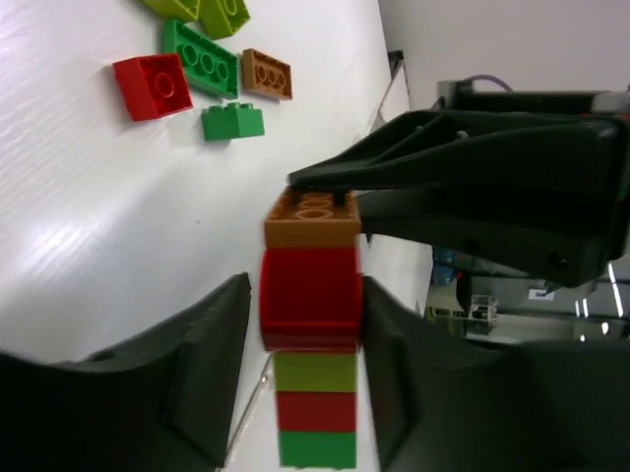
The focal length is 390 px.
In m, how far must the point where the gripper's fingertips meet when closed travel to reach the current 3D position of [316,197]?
0.042

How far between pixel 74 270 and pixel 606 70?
86.3 centimetres

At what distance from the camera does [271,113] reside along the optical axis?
35.5 cm

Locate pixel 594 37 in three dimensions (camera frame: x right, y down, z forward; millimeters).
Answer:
(473, -341, 656)

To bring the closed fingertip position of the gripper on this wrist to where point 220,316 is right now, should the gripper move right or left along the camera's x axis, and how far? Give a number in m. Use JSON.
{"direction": "left", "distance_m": 0.020}

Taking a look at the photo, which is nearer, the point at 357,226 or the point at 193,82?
the point at 357,226

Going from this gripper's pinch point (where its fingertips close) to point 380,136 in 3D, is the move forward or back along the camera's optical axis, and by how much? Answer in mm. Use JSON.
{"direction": "forward", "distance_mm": 47}

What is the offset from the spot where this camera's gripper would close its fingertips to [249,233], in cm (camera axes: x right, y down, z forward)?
(-5.2, -2.1, 17.8)

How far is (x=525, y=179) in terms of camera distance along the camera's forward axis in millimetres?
140

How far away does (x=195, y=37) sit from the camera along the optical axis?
254 millimetres

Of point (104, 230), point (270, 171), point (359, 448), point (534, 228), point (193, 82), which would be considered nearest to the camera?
point (534, 228)

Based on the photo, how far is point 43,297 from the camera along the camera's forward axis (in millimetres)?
180

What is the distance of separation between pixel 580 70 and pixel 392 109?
1.134ft

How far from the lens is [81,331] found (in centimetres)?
19.6

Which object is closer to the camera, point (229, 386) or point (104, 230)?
point (229, 386)

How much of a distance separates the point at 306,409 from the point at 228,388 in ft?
0.150

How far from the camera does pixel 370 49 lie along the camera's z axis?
24.26 inches

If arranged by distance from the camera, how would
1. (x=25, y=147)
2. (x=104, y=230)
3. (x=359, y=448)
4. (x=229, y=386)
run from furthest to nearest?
(x=359, y=448), (x=104, y=230), (x=25, y=147), (x=229, y=386)

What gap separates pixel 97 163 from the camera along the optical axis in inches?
7.99

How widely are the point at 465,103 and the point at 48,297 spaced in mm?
225

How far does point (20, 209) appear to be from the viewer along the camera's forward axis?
17.0cm

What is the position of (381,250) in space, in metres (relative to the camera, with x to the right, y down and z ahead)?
(0.110, 0.024, 0.675)

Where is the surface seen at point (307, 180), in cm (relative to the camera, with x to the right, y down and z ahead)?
(-0.5, -2.5, 17.2)

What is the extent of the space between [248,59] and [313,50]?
5.89 inches

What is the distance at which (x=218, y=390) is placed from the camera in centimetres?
10.3
